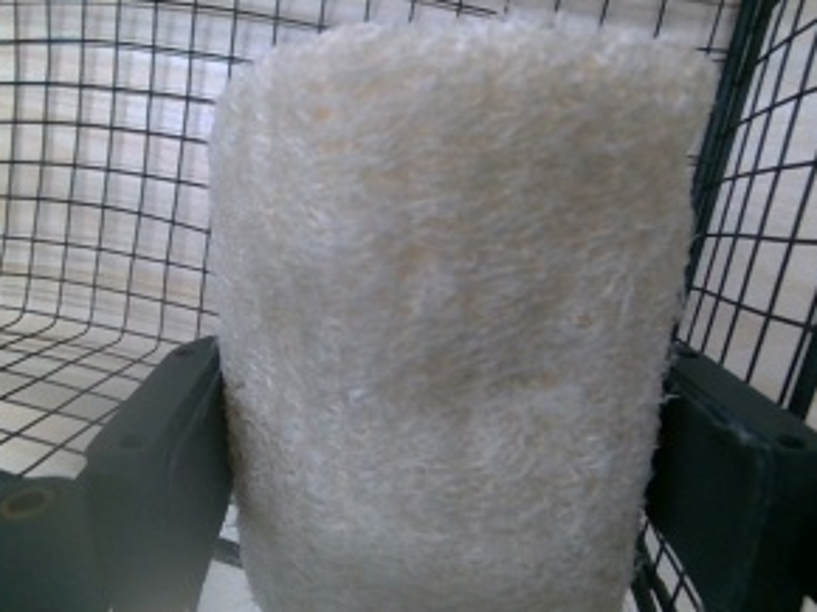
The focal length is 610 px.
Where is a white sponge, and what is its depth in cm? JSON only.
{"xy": [452, 187], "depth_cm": 5.9}
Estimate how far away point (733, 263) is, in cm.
16.1
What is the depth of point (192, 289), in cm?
19.9
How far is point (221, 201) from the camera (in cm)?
7.0
